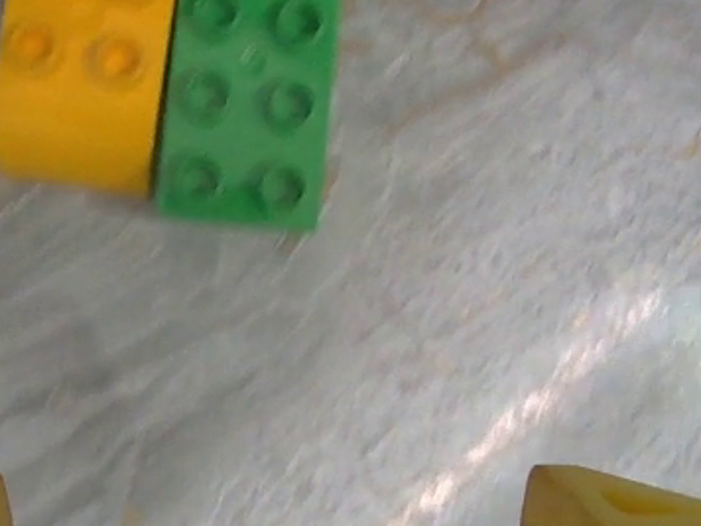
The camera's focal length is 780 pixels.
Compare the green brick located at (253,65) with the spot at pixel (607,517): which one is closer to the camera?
spot at pixel (607,517)
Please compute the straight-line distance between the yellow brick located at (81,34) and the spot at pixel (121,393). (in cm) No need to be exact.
7
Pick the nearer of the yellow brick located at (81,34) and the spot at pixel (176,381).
yellow brick located at (81,34)
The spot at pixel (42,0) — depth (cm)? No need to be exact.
14
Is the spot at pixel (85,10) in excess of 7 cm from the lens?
yes
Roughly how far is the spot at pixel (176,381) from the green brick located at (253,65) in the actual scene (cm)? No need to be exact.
7
